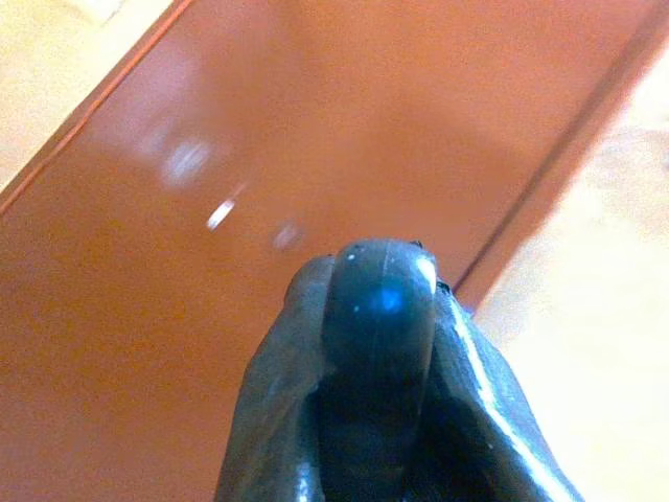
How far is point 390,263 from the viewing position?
0.062 m

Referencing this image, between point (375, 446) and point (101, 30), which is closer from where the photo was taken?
point (375, 446)

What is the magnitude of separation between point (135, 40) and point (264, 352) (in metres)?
0.984

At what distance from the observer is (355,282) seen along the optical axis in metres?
0.060

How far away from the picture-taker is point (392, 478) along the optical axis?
63mm

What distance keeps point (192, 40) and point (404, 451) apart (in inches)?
37.19

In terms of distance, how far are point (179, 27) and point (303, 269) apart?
0.934 m

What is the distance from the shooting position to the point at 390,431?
2.41 inches

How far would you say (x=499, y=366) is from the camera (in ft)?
0.207

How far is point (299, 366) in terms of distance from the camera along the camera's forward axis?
6.3 centimetres

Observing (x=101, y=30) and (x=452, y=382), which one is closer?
(x=452, y=382)

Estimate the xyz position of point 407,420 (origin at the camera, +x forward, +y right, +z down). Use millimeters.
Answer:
(61, 10, 25)

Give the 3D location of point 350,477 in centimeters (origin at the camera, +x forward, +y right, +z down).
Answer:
(6.3, 0.2, 3.4)

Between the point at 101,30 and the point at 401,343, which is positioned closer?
the point at 401,343

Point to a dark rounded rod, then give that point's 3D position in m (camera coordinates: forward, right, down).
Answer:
(377, 345), at (0.059, 0.006, 0.014)

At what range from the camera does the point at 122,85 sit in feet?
2.758

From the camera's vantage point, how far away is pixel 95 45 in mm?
865
